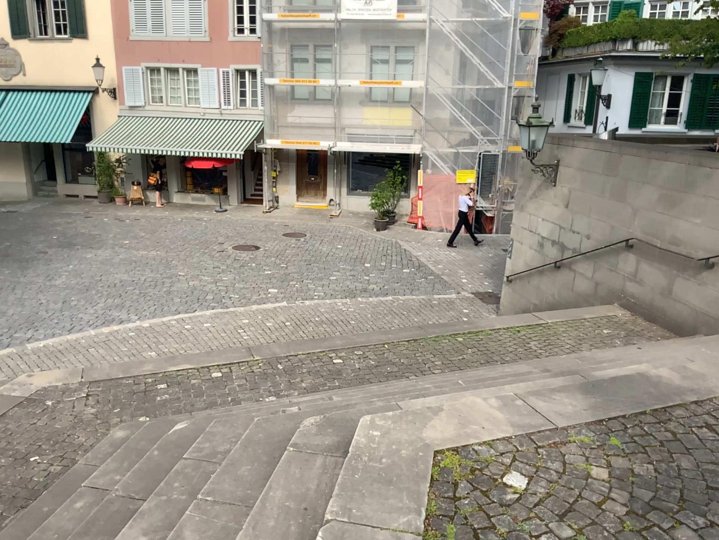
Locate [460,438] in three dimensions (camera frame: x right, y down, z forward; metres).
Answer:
(0.47, 0.73, 2.58)

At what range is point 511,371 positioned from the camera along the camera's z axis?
354 centimetres

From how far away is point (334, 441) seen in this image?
2.74 metres

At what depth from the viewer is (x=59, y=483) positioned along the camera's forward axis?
369 centimetres

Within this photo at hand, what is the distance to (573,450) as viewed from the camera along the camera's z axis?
2541mm

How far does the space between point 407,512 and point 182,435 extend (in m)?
1.87

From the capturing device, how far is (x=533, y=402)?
9.51 feet

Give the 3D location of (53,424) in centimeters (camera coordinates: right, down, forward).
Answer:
(-246, 126, 485)

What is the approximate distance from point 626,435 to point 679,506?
18.7 inches

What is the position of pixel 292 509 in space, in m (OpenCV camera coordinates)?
(-0.24, 0.93, 2.31)

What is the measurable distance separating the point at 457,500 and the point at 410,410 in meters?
0.65

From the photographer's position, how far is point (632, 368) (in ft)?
11.1

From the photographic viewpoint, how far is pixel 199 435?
3.40m

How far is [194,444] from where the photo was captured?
3.31 meters

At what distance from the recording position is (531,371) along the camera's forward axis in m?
3.44
